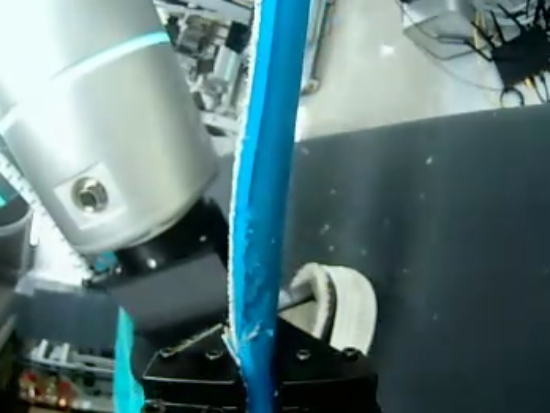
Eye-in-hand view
Query: How far is the surface at [125, 287] to the shoe @ [343, 299]? Tell me briefly.
Result: Just about 16.7 centimetres.
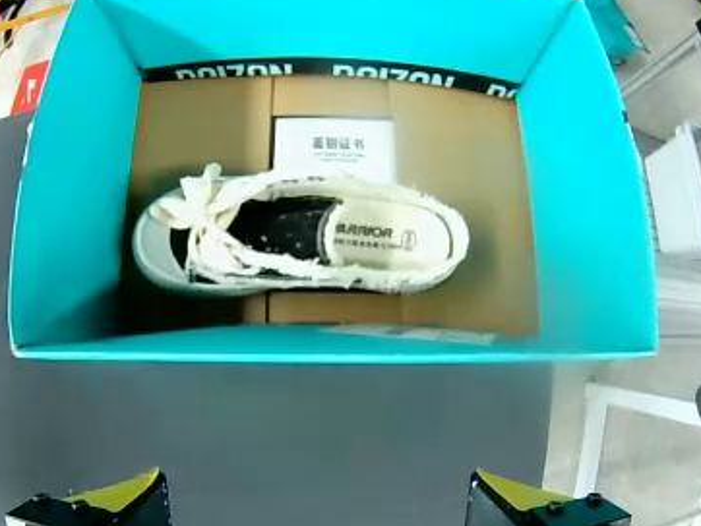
Query: How far is the surface at [113, 128] to the teal shoebox @ [320, 4]? Tell me briefly.
Result: Just about 20.6 centimetres.
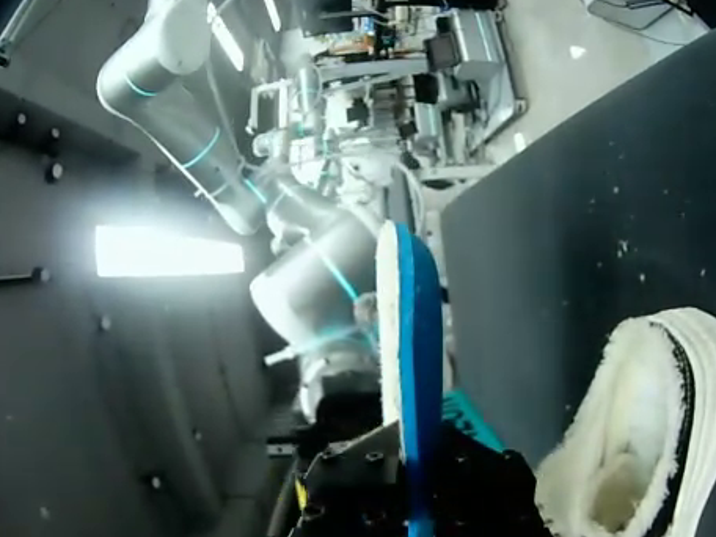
Query: How far is the surface at [186, 377] to the surface at [208, 525]? Tell me briefly.
Result: Just about 169.8 centimetres.
